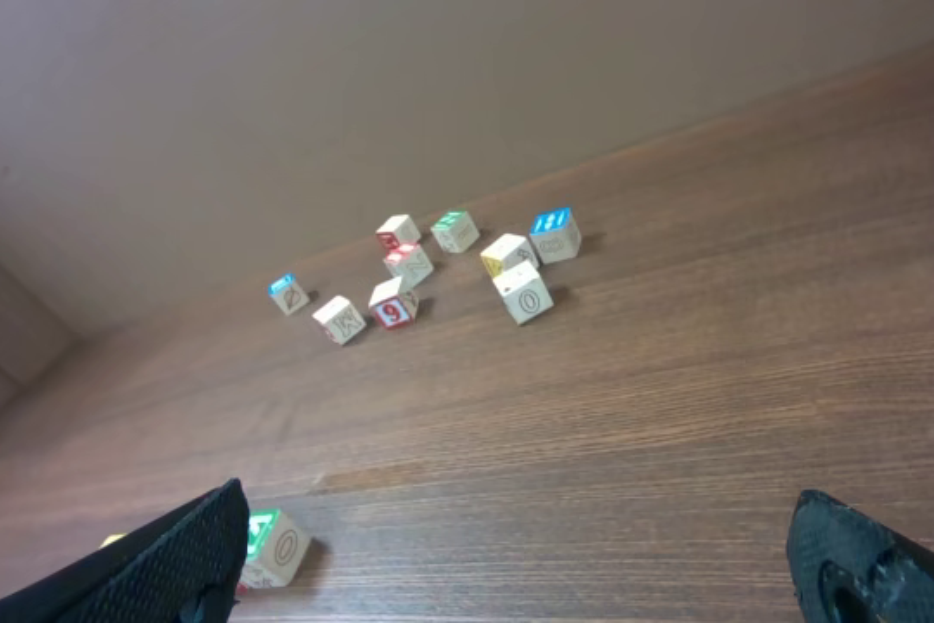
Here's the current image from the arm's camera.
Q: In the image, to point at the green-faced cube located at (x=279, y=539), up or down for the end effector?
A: Down.
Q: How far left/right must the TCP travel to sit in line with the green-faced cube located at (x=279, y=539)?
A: Left by 13.4 centimeters.
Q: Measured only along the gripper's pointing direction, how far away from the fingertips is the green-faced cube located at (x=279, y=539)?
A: 15.6 centimeters.
